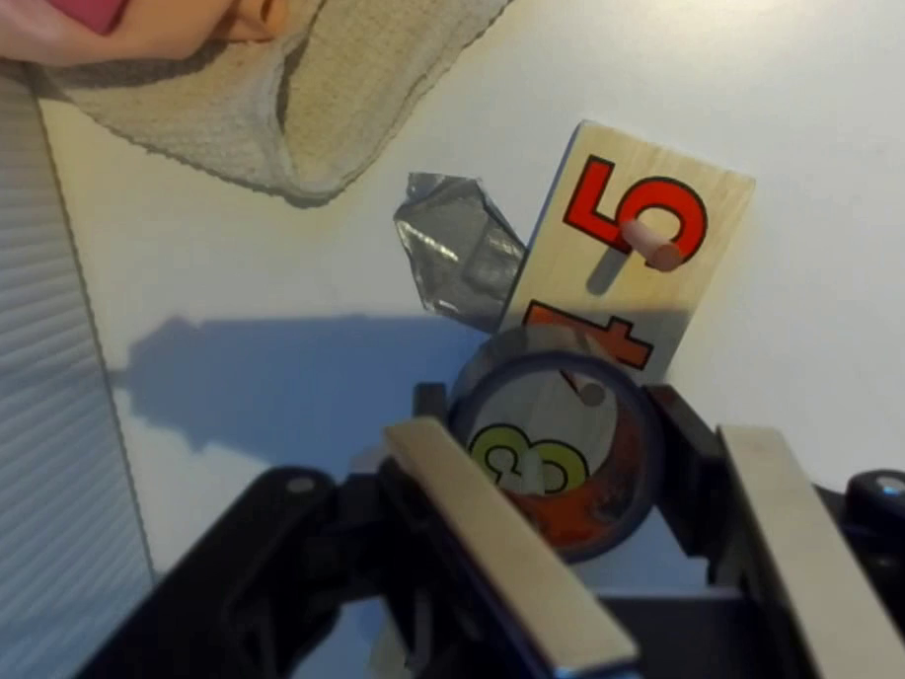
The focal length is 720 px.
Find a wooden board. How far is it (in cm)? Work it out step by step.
Location: (588, 285)
Edges: (540, 219), (707, 285)
Size in the image = √((707 − 540)² + (285 − 219)²) = 180 px
Real size ≈ 5.6 cm
Depth = focal length × real size ÷ size in the image = 720 × 5.6 ÷ 180 = 22.4 cm
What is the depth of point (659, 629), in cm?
8.4
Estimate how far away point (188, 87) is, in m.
0.231
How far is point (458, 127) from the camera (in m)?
0.233
